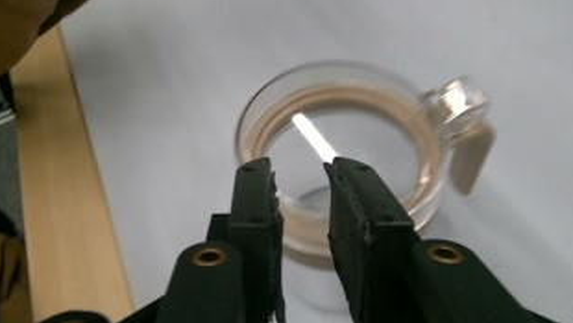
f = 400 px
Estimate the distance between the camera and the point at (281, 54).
About 0.322 m.
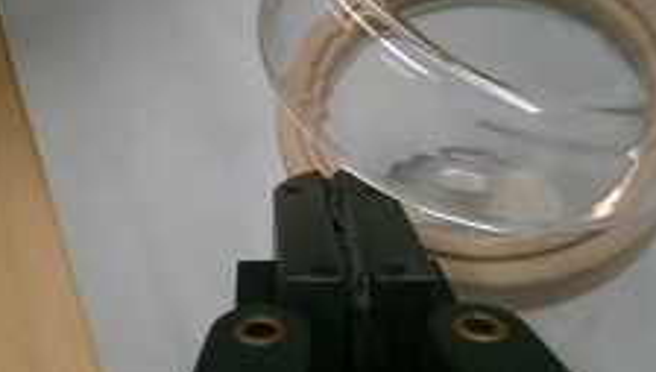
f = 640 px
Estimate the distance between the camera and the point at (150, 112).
About 0.248 m.
